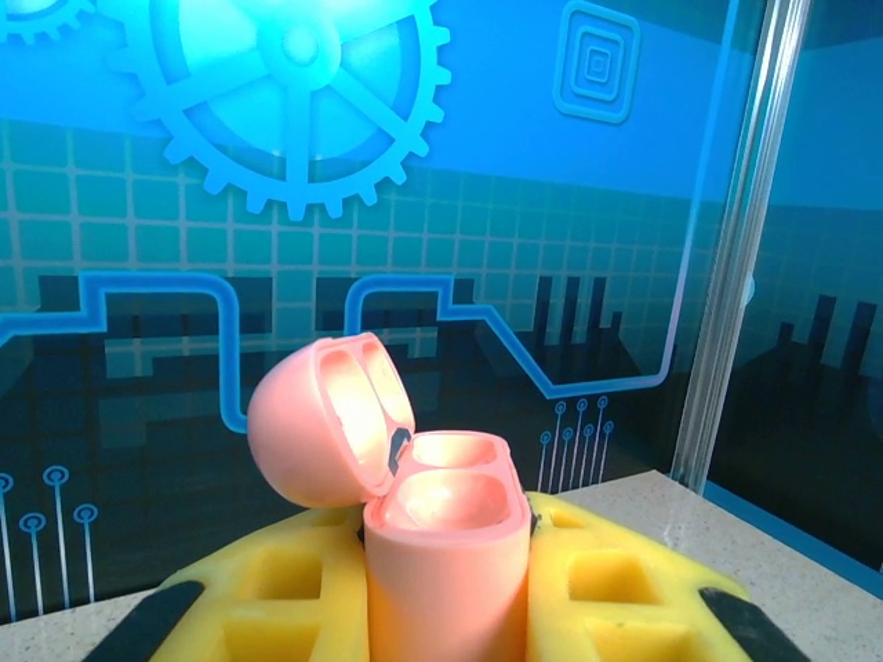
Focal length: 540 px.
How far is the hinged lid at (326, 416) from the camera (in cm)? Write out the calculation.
Actual size ≈ 2.1 cm
Edge pixels: (298, 350), (363, 502)
Apparent size = √((363 - 298)² + (502 - 350)²) = 165 px
Depth = focal length · actual size / apparent size = 540 · 2.1 / 165 = 6.9 cm
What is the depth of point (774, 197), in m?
0.714
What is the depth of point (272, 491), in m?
0.535
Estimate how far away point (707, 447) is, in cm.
80.5
